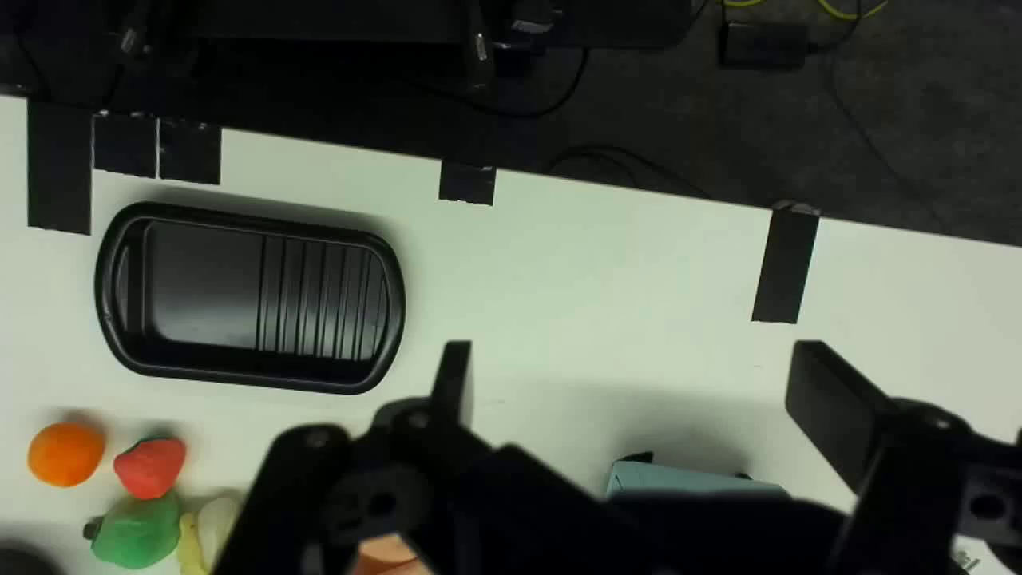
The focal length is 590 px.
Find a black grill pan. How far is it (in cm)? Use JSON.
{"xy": [247, 298], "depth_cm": 53.5}
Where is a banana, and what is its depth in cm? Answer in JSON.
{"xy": [190, 545], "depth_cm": 54.4}
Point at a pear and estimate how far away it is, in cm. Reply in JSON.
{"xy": [139, 533], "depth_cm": 52.5}
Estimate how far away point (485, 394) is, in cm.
58.6
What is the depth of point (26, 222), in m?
0.50
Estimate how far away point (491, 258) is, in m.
0.55
